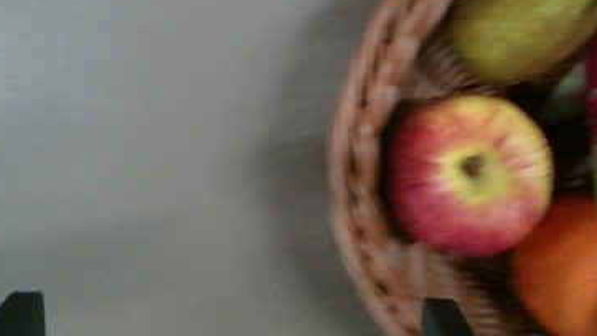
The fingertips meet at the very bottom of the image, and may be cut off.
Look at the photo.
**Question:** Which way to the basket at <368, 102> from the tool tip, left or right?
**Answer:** Right.

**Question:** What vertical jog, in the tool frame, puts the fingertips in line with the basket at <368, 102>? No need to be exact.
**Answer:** 0.05 m up.

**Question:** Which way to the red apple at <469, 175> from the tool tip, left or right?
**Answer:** Right.

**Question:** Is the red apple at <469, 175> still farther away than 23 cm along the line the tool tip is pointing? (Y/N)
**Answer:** N.

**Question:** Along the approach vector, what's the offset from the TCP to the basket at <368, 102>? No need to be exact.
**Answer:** 0.11 m.

